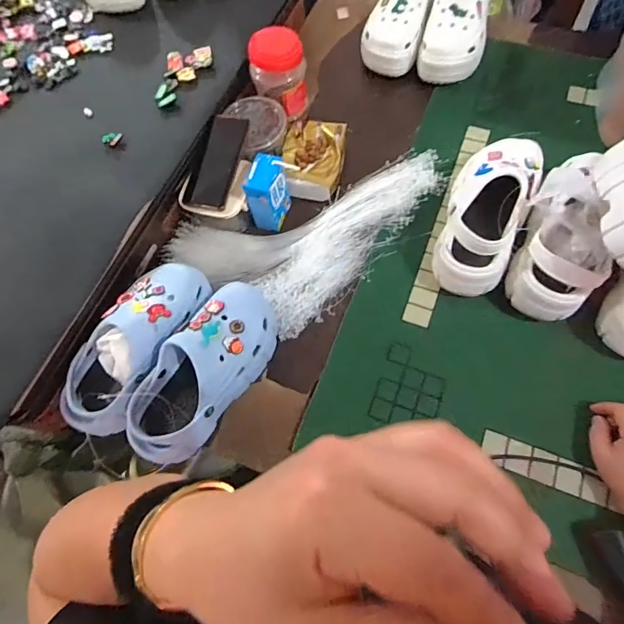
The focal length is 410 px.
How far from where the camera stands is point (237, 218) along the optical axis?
68.6 centimetres

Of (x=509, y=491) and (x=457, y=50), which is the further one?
(x=457, y=50)

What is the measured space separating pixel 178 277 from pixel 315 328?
21.1cm

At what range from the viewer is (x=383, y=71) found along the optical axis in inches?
31.71

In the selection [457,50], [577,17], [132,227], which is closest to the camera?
[132,227]

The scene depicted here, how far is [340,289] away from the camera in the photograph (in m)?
0.640

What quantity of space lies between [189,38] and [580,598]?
1005mm

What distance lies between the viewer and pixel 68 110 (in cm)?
68.2

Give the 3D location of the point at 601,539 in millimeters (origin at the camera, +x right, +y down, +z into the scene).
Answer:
(333, 261, 477)

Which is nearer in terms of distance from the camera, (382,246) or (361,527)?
(361,527)

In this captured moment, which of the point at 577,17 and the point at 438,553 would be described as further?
the point at 577,17

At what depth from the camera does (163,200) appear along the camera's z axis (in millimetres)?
639

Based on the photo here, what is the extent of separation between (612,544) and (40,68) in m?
1.086

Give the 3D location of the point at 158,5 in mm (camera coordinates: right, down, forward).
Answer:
(-292, -582, 785)

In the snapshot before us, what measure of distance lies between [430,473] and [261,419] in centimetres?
53.8

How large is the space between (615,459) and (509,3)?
0.938m

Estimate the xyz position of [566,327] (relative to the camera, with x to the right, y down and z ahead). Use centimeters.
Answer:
(35.9, 2.2, 58.6)

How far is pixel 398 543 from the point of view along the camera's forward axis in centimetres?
12.4

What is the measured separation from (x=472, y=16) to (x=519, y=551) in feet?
2.895

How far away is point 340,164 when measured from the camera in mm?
690

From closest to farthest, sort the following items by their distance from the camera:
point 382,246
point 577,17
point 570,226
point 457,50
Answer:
point 570,226 → point 382,246 → point 457,50 → point 577,17

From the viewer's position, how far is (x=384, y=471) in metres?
0.140

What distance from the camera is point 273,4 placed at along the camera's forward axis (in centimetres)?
75.2
